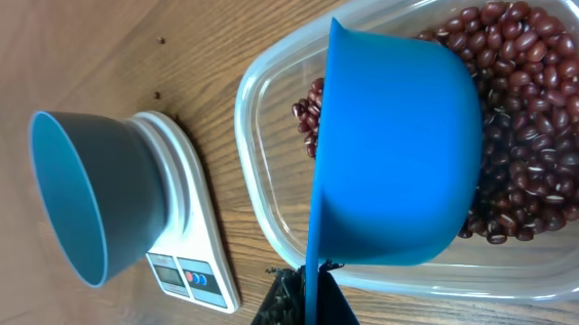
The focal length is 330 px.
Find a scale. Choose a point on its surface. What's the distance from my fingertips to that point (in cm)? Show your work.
Where the fingertips would meet: at (312, 287), depth ≈ 9.5 cm
Scale: at (187, 258), depth ≈ 35.3 cm
Forward = object depth − fingertip depth = 35.3 − 9.5 = 25.8 cm
Right of the fingertips ≈ -13.4 cm
Down from the fingertips ≈ 6.5 cm
Distance = √(forward² + right² + down²) = √(25.8² + (-13.4)² + 6.5²) = 29.8 cm
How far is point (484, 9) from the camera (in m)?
0.121
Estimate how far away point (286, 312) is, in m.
0.067
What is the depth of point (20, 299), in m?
0.864
